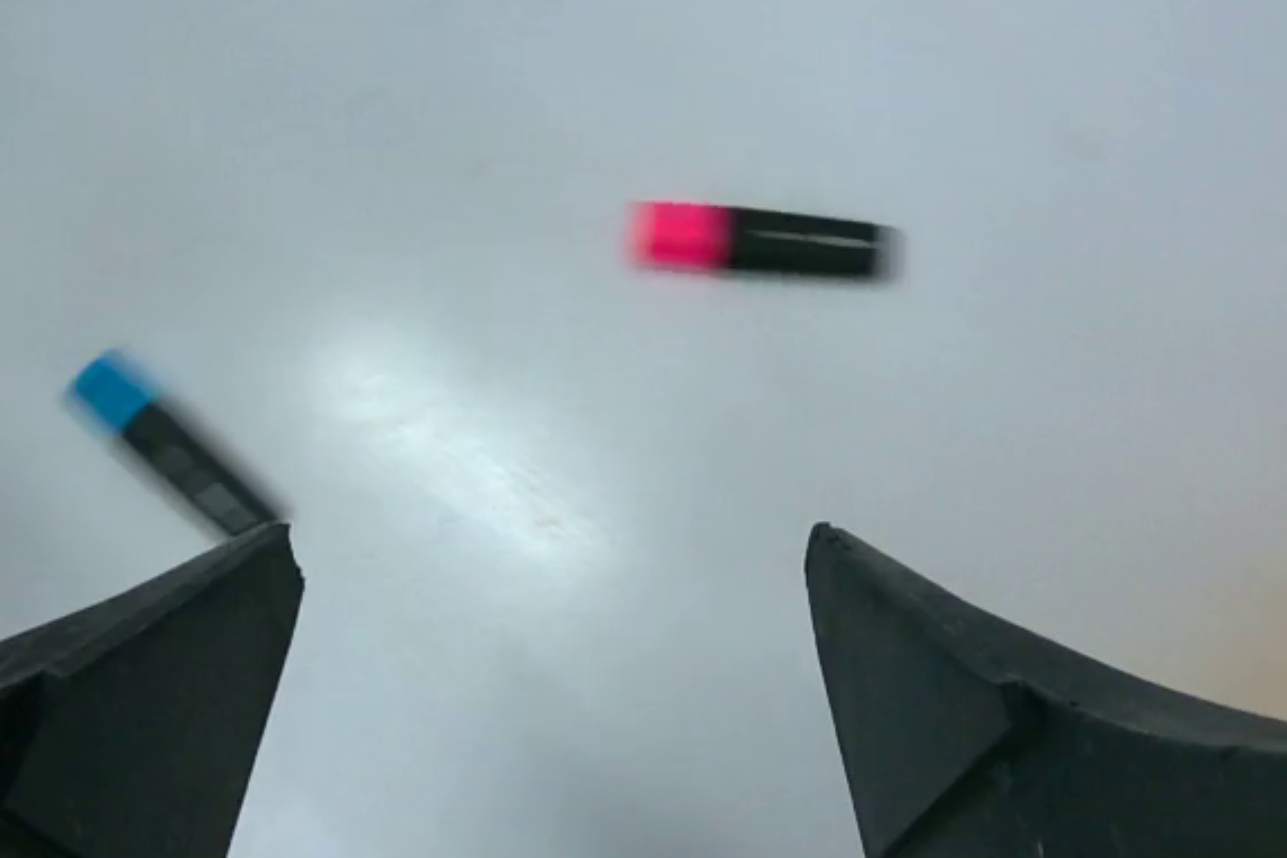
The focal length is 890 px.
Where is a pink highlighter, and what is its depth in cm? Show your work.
Location: (678, 235)
Edges: (635, 233), (881, 251)
Apparent span = √((881 - 635)² + (251 - 233)²) = 247 px
Real span ≈ 10.0 cm
Depth = focal length · real span / apparent span = 890 · 10.0 / 247 = 36.0 cm
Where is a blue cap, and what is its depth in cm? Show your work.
Location: (109, 387)
Edges: (91, 411), (135, 368)
Apparent span = √((135 - 91)² + (411 - 368)²) = 62 px
Real span ≈ 2.5 cm
Depth = focal length · real span / apparent span = 890 · 2.5 / 62 = 35.9 cm
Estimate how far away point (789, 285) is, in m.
0.369
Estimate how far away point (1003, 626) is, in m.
0.096
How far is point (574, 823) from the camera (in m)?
0.331
